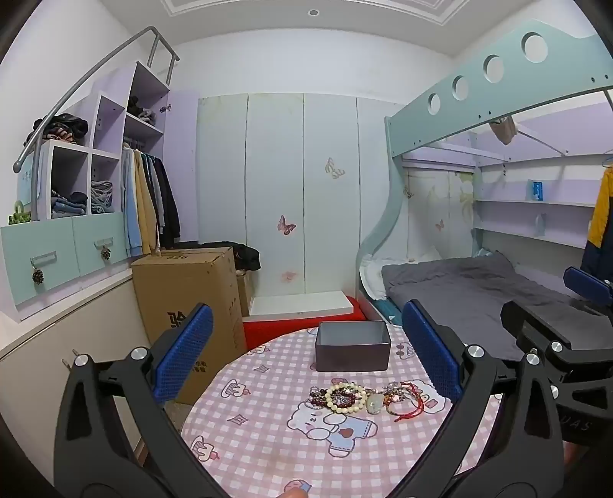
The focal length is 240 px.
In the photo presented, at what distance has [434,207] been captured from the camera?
166.2 cm

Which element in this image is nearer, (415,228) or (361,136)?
(361,136)

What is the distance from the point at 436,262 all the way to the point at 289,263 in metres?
1.009

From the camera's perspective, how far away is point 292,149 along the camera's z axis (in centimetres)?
151.9

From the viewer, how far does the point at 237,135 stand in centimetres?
146.6

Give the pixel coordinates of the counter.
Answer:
[268,441]

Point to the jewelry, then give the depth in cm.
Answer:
(362, 396), 31.4 cm

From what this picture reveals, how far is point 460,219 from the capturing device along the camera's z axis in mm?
1696

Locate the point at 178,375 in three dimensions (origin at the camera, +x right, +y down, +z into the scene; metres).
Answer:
(-0.051, 0.054, 0.070)

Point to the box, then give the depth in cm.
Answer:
(353,347), 38.7 cm

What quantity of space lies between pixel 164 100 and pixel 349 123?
1.365 meters

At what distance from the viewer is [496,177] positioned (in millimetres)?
1445

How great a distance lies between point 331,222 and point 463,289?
3.138ft

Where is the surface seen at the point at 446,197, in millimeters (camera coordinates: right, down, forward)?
(1111, -312, 1661)

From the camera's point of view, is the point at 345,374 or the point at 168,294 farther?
the point at 168,294

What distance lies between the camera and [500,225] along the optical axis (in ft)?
4.645

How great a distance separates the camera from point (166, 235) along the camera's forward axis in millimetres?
1247

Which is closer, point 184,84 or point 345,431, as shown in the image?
point 345,431

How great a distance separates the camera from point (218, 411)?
11.16 inches

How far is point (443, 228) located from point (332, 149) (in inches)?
42.25
